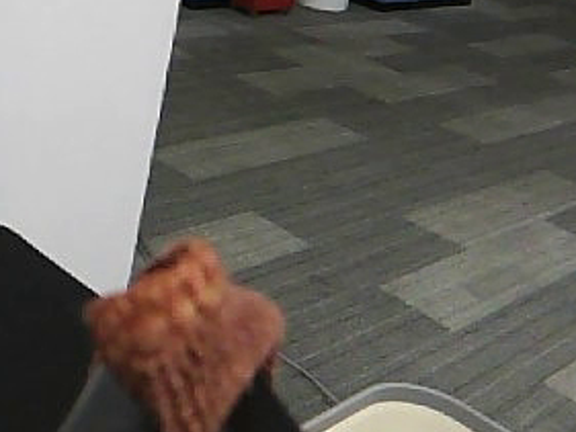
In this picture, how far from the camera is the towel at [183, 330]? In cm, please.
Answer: 10
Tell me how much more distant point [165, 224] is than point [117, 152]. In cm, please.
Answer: 145
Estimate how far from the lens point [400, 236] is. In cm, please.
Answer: 324
